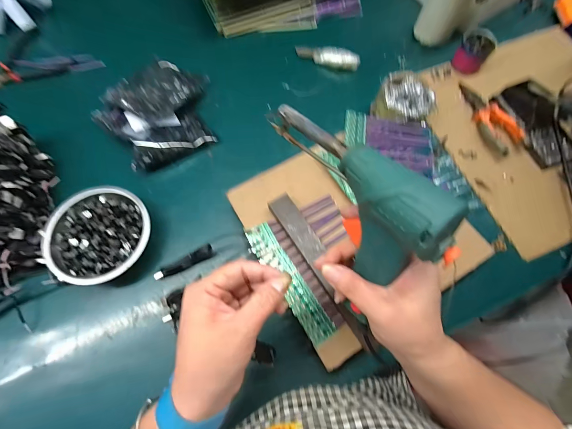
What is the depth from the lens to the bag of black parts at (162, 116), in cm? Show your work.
Opposite edges: (100, 126), (206, 77)
Actual size parallel to the image plane ≈ 18.8 cm
Apparent size = √((206 - 100)² + (126 - 77)²) = 117 px
Focal length ≈ 280 px
Distance from the camera = focal length × actual size / apparent size = 280 × 18.8 / 117 = 45.0 cm
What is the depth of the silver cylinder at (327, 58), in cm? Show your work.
Opposite edges: (295, 51), (360, 62)
Actual size parallel to the image plane ≈ 12.1 cm
Apparent size = √((360 - 295)² + (62 - 51)²) = 66 px
Distance from the camera = focal length × actual size / apparent size = 280 × 12.1 / 66 = 51.3 cm
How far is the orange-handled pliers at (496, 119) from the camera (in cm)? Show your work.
Opposite edges: (458, 84), (508, 149)
Actual size parallel to the image plane ≈ 13.6 cm
Apparent size = √((508 - 458)² + (149 - 84)²) = 82 px
Distance from the camera = focal length × actual size / apparent size = 280 × 13.6 / 82 = 46.4 cm
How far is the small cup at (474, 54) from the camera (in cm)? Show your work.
Opposite edges: (489, 30), (456, 71)
Actual size parallel to the image plane ≈ 9.3 cm
Apparent size = √((489 - 456)² + (71 - 30)²) = 53 px
Distance from the camera = focal length × actual size / apparent size = 280 × 9.3 / 53 = 49.1 cm
